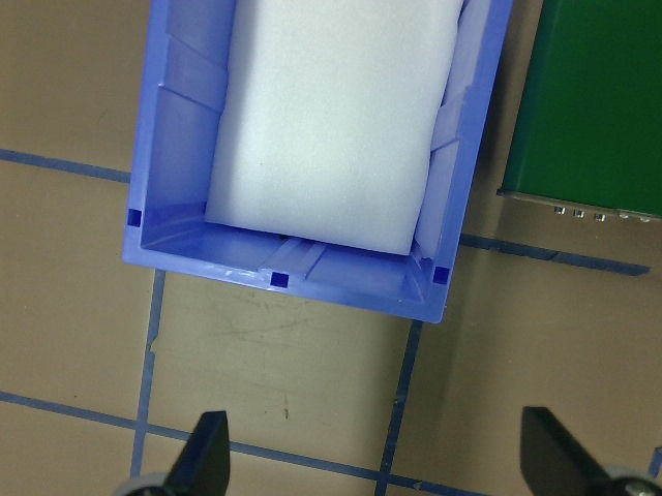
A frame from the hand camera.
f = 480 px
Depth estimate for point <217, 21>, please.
34.5 centimetres
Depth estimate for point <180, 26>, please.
29.2 centimetres
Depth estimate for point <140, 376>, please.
46.1 centimetres
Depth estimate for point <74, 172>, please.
43.7 centimetres
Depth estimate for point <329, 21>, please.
36.8 centimetres
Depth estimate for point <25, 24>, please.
42.0 centimetres
